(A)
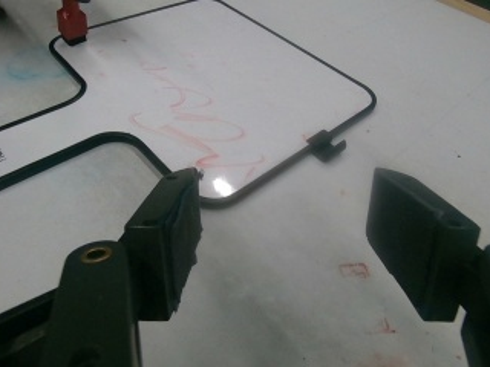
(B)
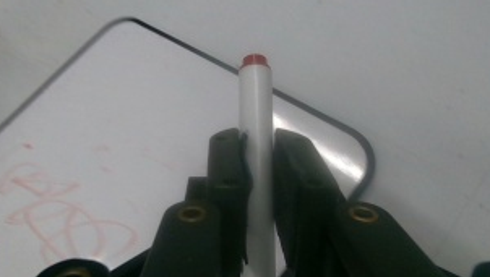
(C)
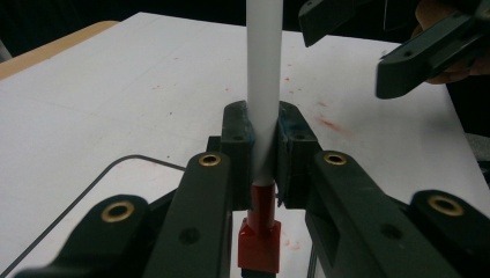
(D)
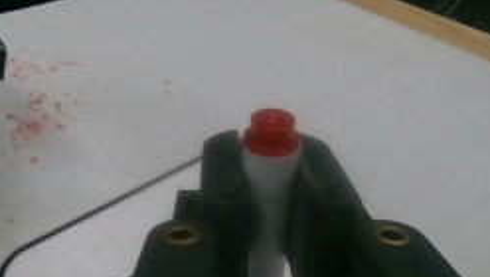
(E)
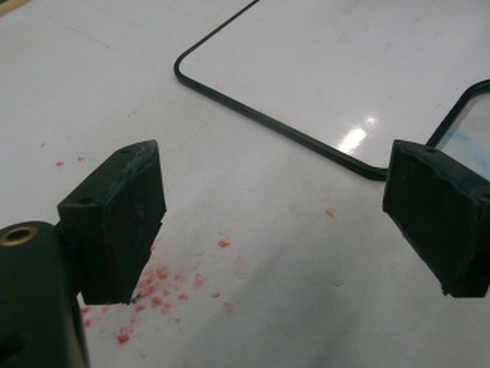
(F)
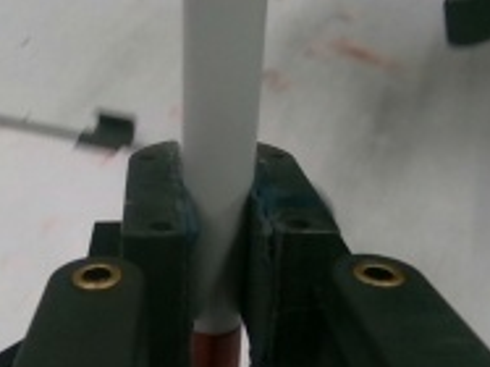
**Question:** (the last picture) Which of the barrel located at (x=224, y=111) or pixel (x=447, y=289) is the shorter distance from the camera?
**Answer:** The barrel located at (x=224, y=111), by the look of it.

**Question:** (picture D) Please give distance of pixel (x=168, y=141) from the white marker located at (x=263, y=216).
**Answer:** It comes to 17.9 centimeters.

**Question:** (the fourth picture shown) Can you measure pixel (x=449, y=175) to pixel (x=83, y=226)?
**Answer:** I'd say 20.5 centimeters.

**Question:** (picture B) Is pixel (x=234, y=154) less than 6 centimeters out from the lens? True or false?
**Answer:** false

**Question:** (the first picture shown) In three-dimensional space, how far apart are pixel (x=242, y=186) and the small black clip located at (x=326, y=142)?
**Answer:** Straight line: 6.4 centimeters.

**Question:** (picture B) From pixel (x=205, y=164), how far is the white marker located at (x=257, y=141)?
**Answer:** roughly 8.4 centimeters

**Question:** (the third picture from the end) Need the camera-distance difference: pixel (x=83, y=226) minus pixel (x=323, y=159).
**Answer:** Pixel (x=83, y=226) sits 11.4 centimeters further back.

